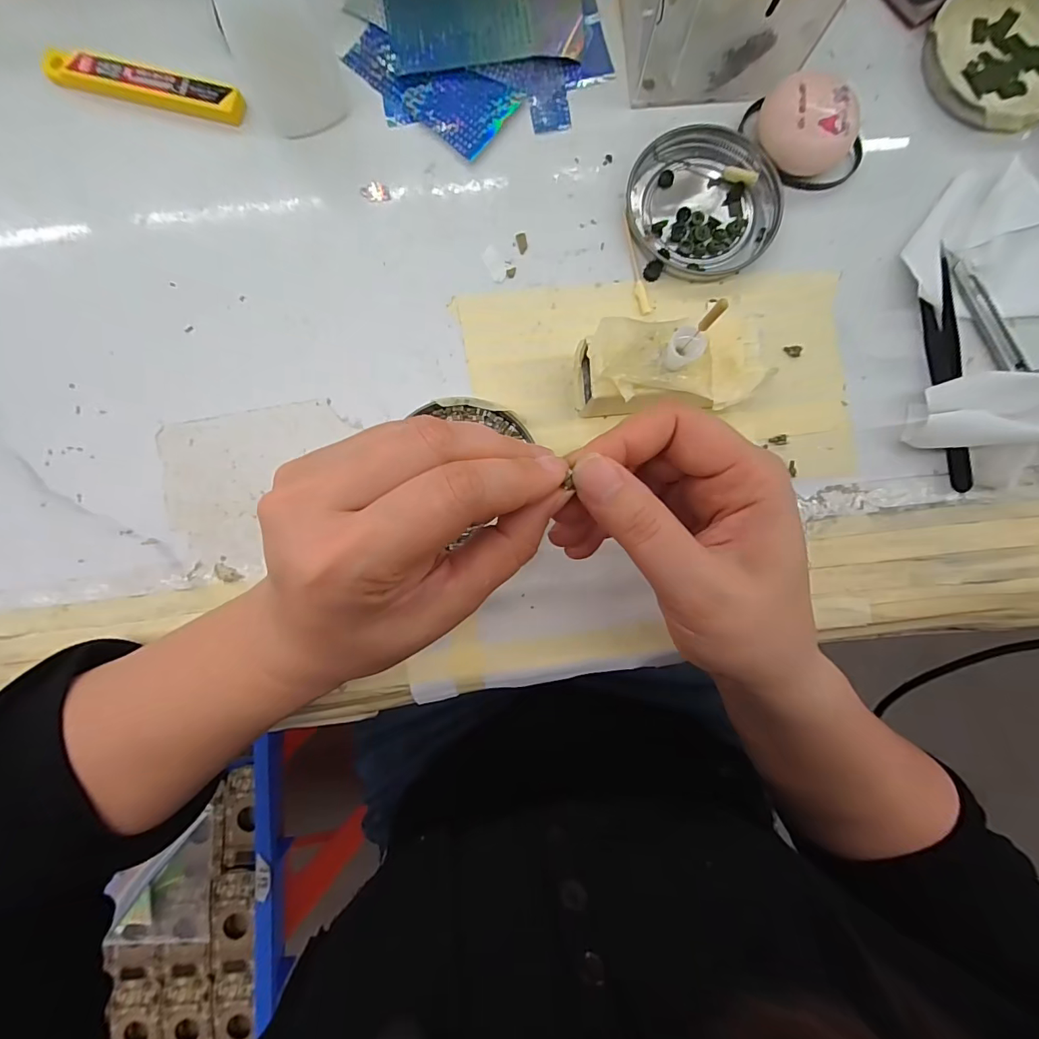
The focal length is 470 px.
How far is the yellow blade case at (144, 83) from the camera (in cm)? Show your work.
Opposite edges: (41, 61), (246, 107)
Actual size ≈ 11.0 cm
Size in pixels = √((246 - 41)² + (107 - 61)²) = 210 px
Distance = focal length · actual size / size in pixels = 470 · 11.0 / 210 = 24.6 cm
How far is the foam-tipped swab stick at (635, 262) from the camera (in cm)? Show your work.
Opposite edges: (623, 221), (649, 315)
Actual size ≈ 5.1 cm
Size in pixels = √((649 - 623)² + (315 - 221)²) = 98 px
Distance = focal length · actual size / size in pixels = 470 · 5.1 / 98 = 24.5 cm
